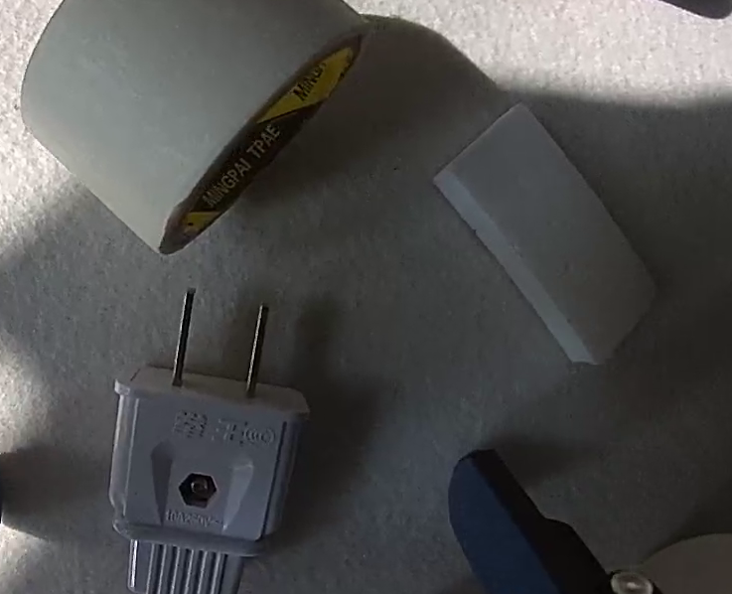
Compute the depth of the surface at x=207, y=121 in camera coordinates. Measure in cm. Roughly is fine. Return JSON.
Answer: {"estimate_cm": 7}
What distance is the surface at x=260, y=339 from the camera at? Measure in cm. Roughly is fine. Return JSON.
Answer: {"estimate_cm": 10}
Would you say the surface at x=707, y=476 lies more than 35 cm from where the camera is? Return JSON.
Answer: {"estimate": false}
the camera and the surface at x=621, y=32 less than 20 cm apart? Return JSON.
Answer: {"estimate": true}
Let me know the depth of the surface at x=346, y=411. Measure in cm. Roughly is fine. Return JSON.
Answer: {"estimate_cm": 12}
